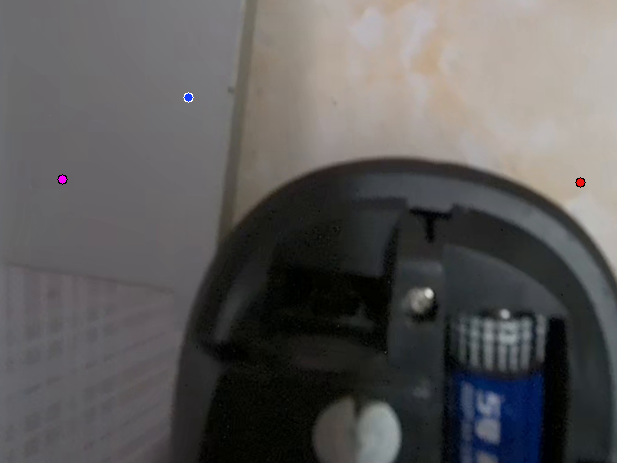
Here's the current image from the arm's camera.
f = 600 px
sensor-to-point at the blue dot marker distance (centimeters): 10.4
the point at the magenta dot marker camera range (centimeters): 11.2
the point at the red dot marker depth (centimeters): 9.4
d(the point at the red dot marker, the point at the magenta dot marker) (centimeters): 8.8
